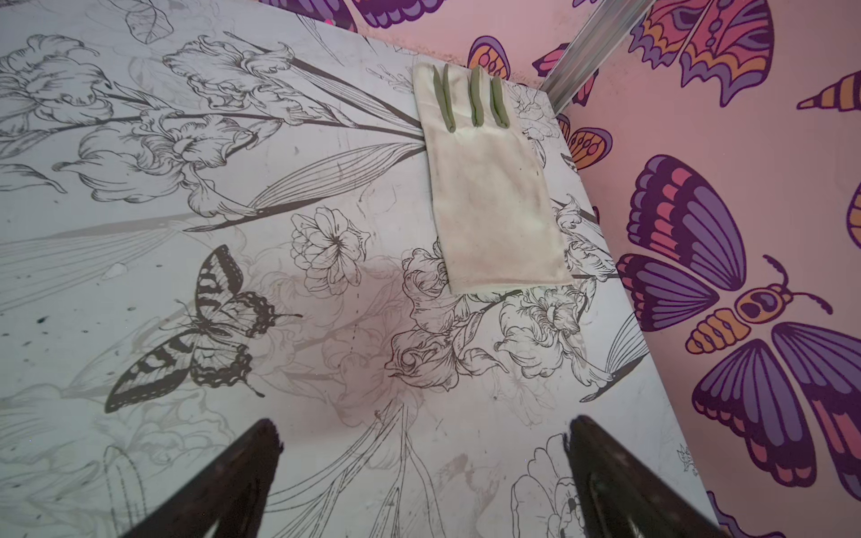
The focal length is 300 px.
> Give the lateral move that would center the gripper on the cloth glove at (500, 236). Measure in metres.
0.068 m right
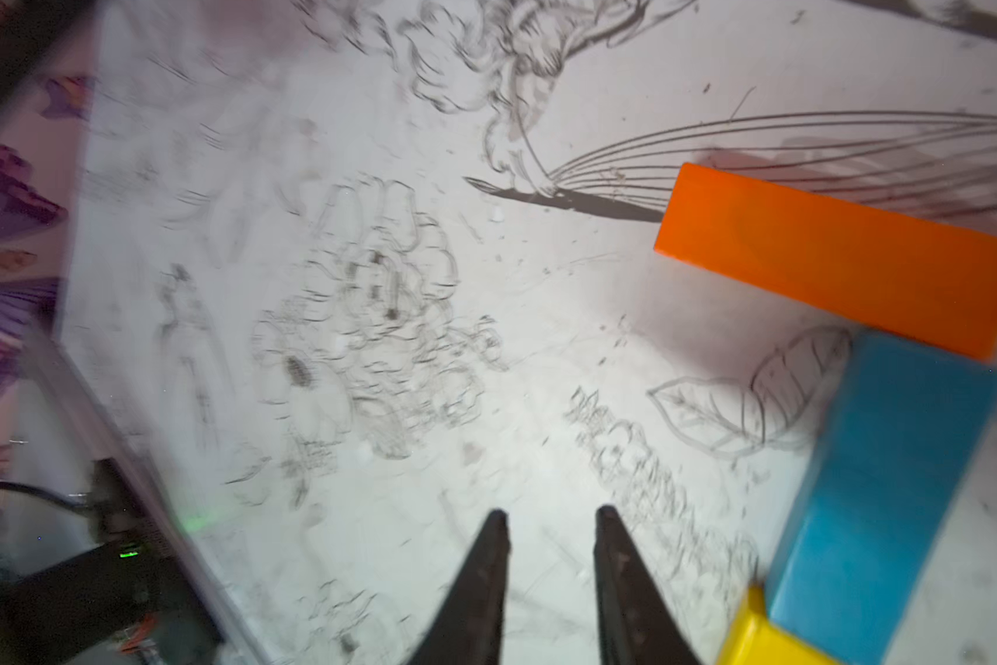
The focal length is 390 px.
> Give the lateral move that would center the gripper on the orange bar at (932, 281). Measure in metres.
0.098 m right
